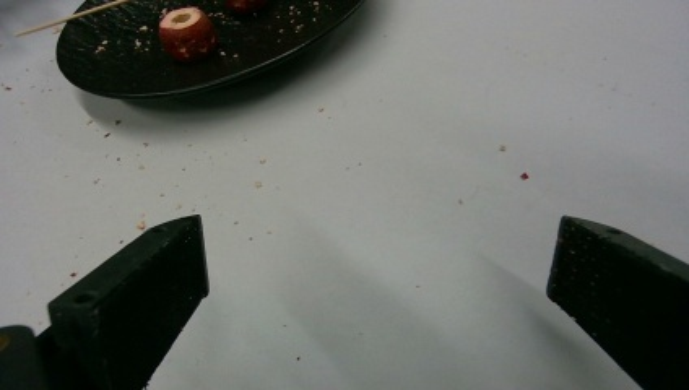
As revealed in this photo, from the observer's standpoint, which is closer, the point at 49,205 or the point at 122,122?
the point at 49,205

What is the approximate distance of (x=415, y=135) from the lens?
0.15 meters

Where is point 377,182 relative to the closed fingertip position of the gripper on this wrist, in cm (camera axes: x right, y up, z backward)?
(0.5, 1.1, -3.0)

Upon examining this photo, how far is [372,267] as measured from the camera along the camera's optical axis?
0.12m

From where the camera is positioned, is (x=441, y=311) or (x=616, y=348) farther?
(x=441, y=311)

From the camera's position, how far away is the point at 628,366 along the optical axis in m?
0.07

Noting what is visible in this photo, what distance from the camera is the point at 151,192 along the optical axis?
16.1 cm

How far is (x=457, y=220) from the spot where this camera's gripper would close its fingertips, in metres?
0.04

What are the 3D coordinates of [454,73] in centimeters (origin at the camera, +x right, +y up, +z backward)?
(5.4, 5.9, -17.1)

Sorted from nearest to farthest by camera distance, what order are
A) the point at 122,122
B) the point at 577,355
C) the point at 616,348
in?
1. the point at 616,348
2. the point at 577,355
3. the point at 122,122

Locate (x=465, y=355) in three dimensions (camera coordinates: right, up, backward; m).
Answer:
(0.035, -0.047, -0.102)

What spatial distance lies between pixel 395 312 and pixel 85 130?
198 mm

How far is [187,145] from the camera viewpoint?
175 mm

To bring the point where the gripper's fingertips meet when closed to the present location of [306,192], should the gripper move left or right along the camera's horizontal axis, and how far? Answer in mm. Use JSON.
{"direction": "left", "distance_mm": 24}

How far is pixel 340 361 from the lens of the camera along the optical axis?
4.21 inches

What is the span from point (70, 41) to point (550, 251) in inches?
11.11

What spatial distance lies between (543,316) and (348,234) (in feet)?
0.22

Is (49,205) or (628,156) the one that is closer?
(628,156)

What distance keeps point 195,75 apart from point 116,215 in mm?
78

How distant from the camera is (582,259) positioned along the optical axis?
0.08 meters

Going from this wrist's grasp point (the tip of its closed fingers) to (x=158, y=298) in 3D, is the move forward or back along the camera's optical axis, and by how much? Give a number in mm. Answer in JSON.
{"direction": "back", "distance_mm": 43}

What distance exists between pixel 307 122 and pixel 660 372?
0.15 meters

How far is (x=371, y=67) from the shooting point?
186 millimetres

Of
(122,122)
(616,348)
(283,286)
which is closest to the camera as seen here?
(616,348)

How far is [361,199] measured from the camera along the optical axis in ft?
0.46

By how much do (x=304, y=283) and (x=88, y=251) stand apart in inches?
3.85

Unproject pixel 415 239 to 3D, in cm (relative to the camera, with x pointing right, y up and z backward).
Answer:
(2.5, -1.6, -12.5)
